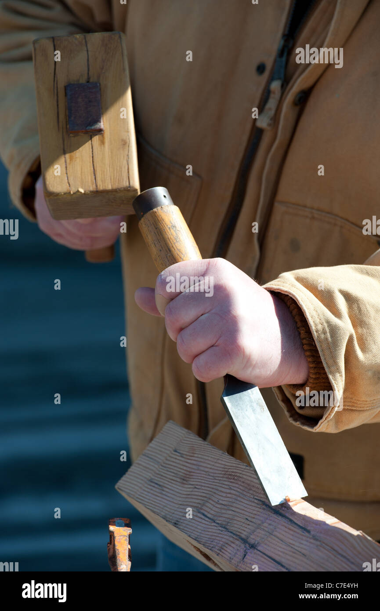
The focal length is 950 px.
Q: How long is the sleeve cuff at 313,361 physically?
[a] 13.9 centimetres [b] 25.8 centimetres
A: [a] 13.9 centimetres
Q: The chisel blade at 261,440 — how wide is it in reality?
[a] 4.3 centimetres [b] 7.8 centimetres
A: [a] 4.3 centimetres
Q: What depth does the camera see the chisel blade at 261,440 at?
[a] 57.5 centimetres [b] 103.4 centimetres [c] 32.0 centimetres
A: [b] 103.4 centimetres
